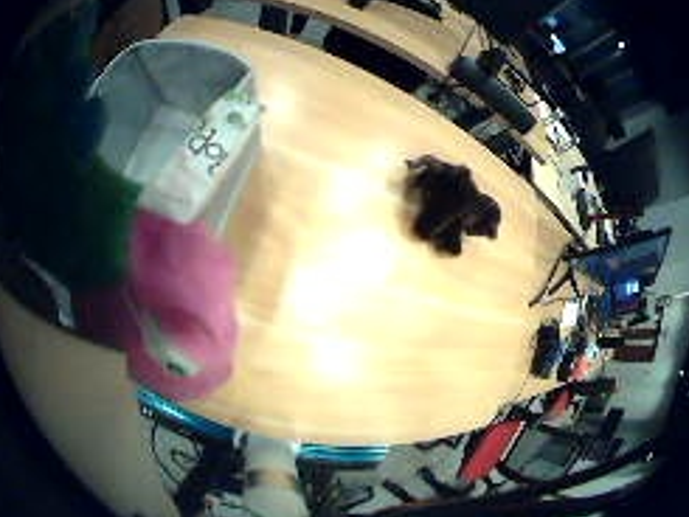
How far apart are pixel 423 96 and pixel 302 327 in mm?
1731

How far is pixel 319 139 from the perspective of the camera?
33.4 cm

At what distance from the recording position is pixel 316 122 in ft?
1.086

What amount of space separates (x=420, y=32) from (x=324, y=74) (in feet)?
1.076

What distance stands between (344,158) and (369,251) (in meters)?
0.170

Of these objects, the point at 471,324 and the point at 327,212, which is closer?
the point at 327,212

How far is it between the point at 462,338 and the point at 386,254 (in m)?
0.267

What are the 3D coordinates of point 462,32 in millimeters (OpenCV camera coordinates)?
(404, -736, 375)

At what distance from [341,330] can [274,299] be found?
11.9cm

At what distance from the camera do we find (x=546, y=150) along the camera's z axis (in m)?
0.460

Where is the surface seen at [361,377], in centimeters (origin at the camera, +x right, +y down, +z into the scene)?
(2.7, 21.6, 36.6)

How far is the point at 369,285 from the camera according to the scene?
365 millimetres

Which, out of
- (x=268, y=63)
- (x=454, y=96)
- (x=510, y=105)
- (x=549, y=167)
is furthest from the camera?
(x=454, y=96)

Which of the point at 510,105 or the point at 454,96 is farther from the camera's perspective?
the point at 454,96

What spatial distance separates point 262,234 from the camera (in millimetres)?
320

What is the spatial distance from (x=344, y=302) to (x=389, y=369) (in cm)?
16.1

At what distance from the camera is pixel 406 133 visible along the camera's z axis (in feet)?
1.242

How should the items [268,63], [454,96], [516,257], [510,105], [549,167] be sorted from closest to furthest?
[268,63] < [510,105] < [516,257] < [549,167] < [454,96]

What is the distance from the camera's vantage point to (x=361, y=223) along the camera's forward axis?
359 mm

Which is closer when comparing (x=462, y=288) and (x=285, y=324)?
(x=285, y=324)

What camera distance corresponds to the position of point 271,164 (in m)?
0.317

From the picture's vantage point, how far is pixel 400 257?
379 mm

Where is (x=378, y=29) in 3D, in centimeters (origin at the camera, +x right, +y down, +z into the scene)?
(7.2, -52.0, 29.9)
